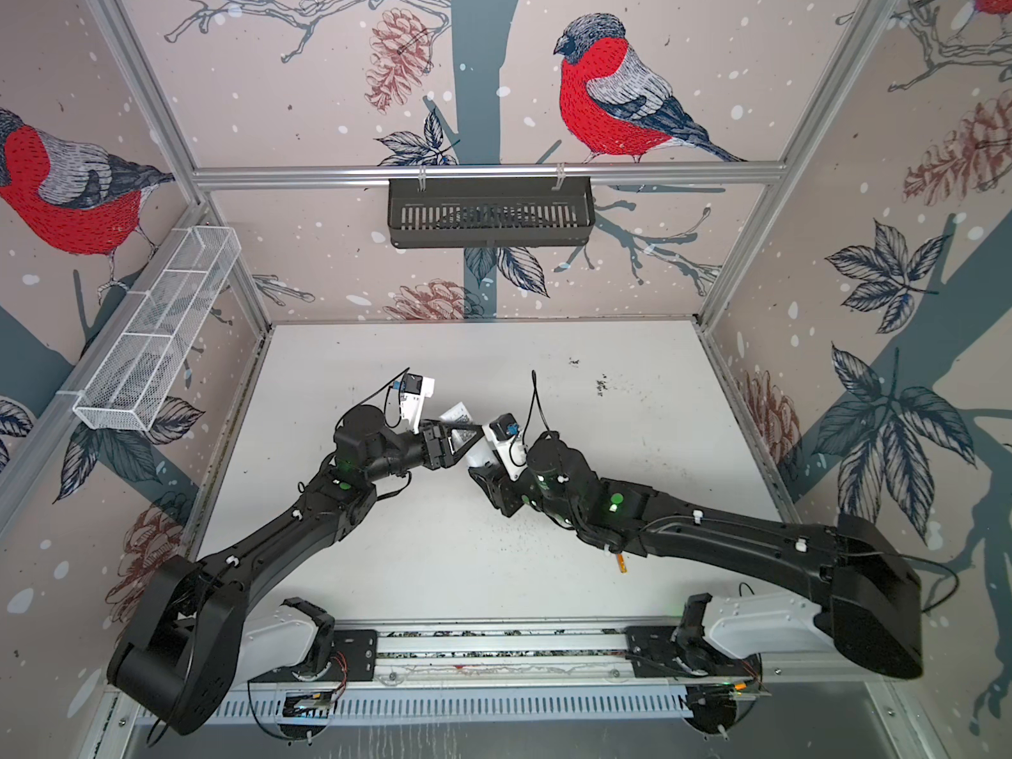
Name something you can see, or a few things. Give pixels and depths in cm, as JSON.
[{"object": "white slotted cable duct", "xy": [677, 706], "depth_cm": 70.5}, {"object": "aluminium front rail", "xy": [445, 657], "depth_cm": 76.1}]
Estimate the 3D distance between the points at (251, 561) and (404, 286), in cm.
85.1
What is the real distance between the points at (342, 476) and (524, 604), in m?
0.409
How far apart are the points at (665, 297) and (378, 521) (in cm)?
91.0
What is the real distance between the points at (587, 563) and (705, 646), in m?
0.233
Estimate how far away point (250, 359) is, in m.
1.249
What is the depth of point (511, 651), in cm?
76.1
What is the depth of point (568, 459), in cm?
57.6
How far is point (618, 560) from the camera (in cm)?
84.2
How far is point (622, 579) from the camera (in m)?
0.825
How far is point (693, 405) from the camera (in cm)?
106.6
